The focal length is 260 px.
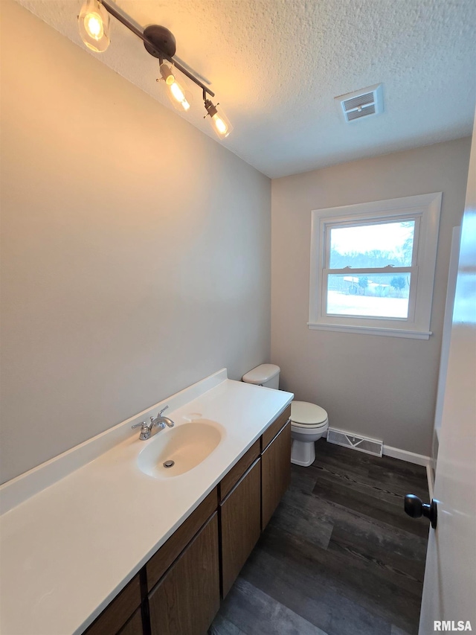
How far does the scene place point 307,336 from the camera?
100 inches

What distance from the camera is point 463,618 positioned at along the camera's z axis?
47 cm

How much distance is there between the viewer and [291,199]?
2.43m

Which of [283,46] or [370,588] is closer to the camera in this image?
[283,46]

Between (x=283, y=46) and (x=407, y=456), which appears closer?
(x=283, y=46)

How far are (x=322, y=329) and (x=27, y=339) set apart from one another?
2.17m

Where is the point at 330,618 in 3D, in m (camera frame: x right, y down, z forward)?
(0.44, 1.42, 1.23)

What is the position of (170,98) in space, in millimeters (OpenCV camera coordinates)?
(-268, -870, 1036)

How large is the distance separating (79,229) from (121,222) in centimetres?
21

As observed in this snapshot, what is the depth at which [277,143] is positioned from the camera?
72.3 inches

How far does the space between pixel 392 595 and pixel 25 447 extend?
6.07 ft

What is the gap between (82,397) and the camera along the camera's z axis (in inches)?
44.4

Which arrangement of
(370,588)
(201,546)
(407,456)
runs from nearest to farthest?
(201,546) → (370,588) → (407,456)

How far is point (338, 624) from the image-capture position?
1.21 metres

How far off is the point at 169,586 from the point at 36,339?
38.6 inches

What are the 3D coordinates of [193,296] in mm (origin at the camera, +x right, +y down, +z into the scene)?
(-286, -134, 1682)

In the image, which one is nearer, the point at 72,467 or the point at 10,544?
the point at 10,544

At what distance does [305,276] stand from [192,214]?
128cm

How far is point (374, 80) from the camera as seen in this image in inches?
49.5

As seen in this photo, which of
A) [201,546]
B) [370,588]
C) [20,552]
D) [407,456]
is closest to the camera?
[20,552]

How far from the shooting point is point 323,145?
6.15 feet

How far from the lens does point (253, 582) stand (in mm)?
1384

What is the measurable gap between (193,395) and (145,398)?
0.37 m
